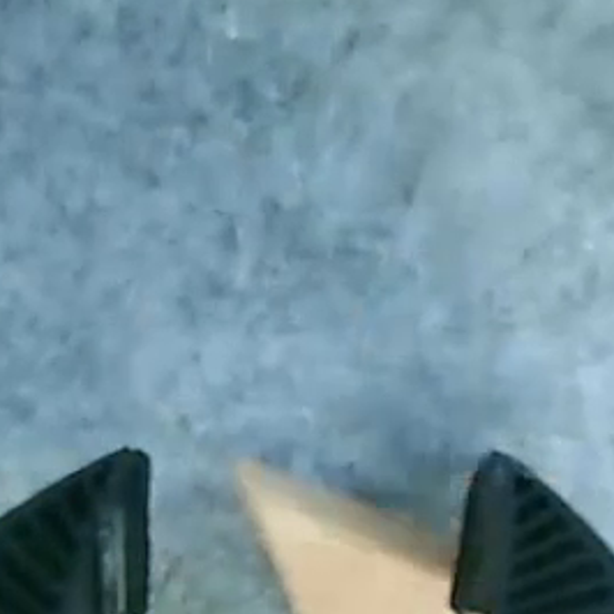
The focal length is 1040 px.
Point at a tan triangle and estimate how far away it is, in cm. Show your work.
Pixel: (368, 601)
Edges: (288, 598), (436, 533)
Size in pixels = √((436 − 288)² + (598 − 533)²) = 162 px
Actual size ≈ 2.0 cm
Depth = focal length × actual size / size in pixels = 1040 × 2.0 / 162 = 12.8 cm
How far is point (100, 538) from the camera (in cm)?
10.9
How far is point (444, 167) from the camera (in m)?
0.11
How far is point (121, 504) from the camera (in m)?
0.11
